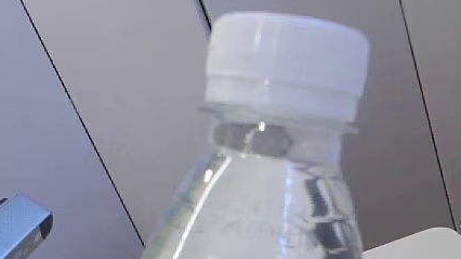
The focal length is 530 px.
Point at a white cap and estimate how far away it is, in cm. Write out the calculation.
Position in the image: (275, 64)
Edge pixels: (208, 56), (366, 74)
Size in the image = √((366 - 208)² + (74 - 56)²) = 159 px
True size ≈ 3.1 cm
Distance = focal length × true size / size in the image = 530 × 3.1 / 159 = 10.3 cm
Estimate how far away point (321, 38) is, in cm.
9.8
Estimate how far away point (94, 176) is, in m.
1.361
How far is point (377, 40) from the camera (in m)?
1.244
